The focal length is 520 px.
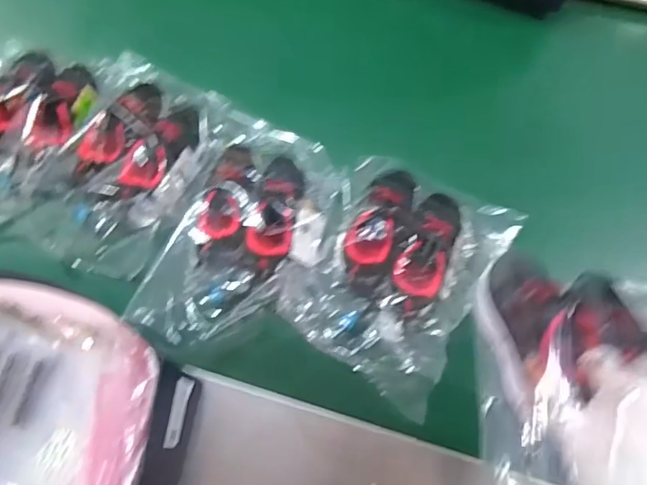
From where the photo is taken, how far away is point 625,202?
1.06 m

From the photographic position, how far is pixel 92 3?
886mm

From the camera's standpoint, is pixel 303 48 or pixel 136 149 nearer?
pixel 136 149

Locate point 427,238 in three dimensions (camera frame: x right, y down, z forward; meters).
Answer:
(0.122, -0.004, 0.614)

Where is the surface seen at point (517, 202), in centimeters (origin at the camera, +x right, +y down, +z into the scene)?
(40.8, -8.4, 109.2)

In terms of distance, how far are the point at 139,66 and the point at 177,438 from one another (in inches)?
21.17

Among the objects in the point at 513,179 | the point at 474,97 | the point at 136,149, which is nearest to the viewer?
the point at 136,149

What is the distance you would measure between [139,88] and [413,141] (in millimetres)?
533

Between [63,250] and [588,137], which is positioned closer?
[63,250]

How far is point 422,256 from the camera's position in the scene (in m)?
0.62

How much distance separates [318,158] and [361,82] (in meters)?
0.35

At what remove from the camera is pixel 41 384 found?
55.8 centimetres

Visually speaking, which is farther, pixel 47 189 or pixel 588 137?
pixel 588 137

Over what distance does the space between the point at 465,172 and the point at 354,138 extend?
0.24 m

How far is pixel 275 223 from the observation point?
0.62 m

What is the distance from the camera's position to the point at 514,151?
1041 millimetres

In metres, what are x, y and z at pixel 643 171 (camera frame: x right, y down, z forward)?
(0.629, -0.139, 1.023)

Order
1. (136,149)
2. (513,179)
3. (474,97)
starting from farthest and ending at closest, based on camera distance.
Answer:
1. (513,179)
2. (474,97)
3. (136,149)

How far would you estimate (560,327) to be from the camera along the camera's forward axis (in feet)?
1.34

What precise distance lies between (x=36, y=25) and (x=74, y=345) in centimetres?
59.5

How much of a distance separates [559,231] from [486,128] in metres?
0.30

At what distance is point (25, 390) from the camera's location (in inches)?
21.84

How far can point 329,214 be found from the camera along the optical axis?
67.1 centimetres
